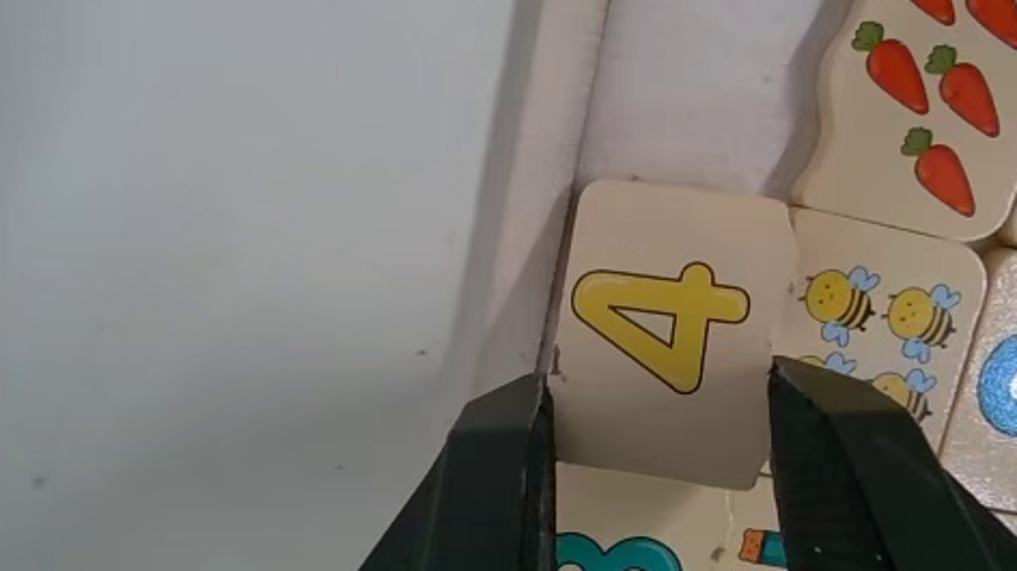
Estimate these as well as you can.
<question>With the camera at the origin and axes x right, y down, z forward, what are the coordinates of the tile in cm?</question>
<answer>(1.1, -0.3, 9.9)</answer>
